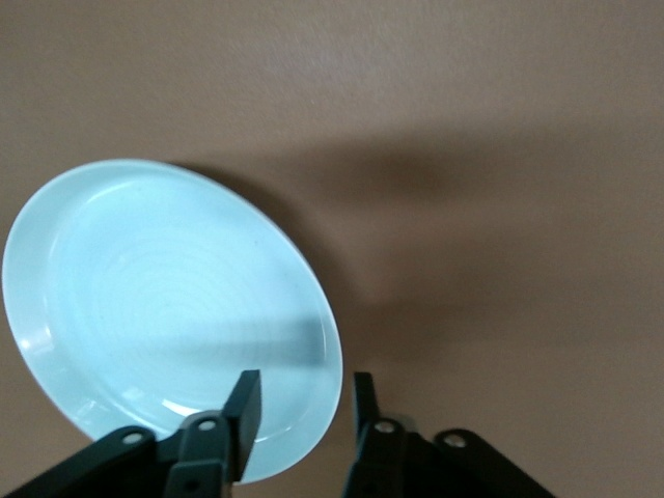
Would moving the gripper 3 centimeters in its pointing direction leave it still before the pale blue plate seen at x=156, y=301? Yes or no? Yes.
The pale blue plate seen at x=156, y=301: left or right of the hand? Left.
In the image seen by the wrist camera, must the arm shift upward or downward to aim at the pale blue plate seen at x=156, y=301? Up.
